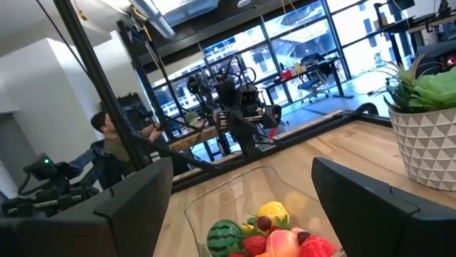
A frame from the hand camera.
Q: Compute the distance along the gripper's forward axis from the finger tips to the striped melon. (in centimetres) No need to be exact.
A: 19
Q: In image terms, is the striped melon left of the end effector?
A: yes
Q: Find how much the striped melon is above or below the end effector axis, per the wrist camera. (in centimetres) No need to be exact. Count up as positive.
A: -23
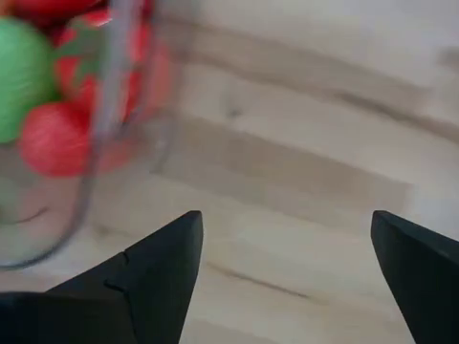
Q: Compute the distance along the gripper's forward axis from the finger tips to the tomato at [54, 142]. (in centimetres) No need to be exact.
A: 6
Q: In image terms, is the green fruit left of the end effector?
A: yes
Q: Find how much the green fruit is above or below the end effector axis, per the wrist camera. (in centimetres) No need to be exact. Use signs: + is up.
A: +6
